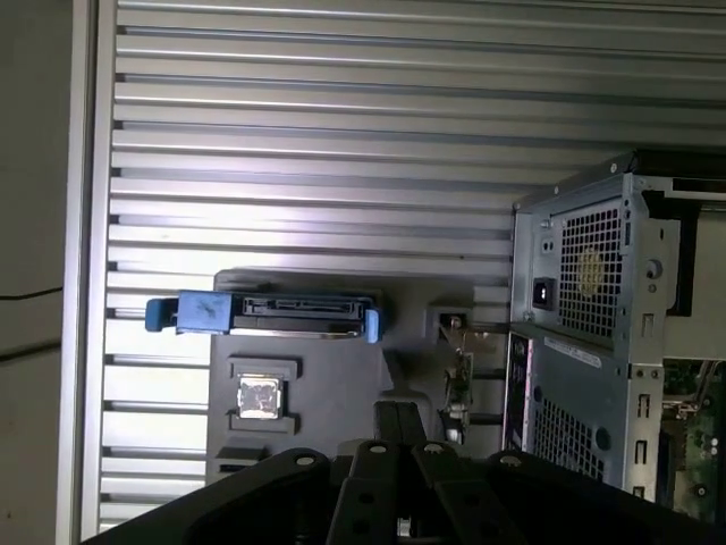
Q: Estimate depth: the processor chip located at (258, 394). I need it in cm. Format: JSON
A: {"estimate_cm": 36.1}
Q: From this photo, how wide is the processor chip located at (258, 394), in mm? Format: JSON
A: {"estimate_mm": 35}
